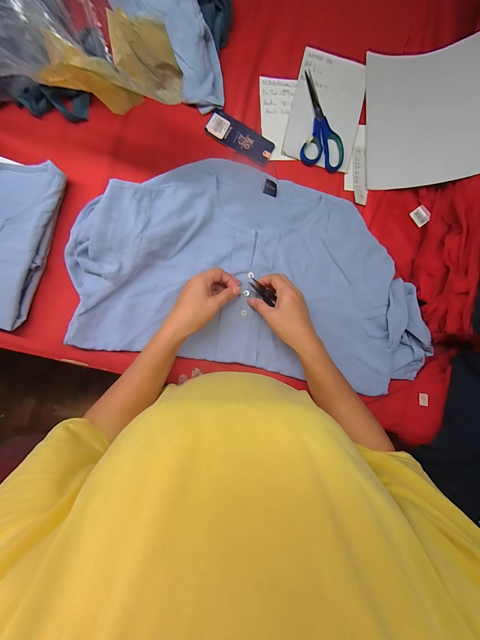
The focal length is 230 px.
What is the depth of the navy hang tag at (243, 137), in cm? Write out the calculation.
Edges: (208, 120), (270, 157)
True size ≈ 12.7 cm
Size in pixels = √((270 − 208)² + (157 − 120)²) = 72 px
Depth = focal length × true size ÷ size in pixels = 230 × 12.7 ÷ 72 = 40.6 cm
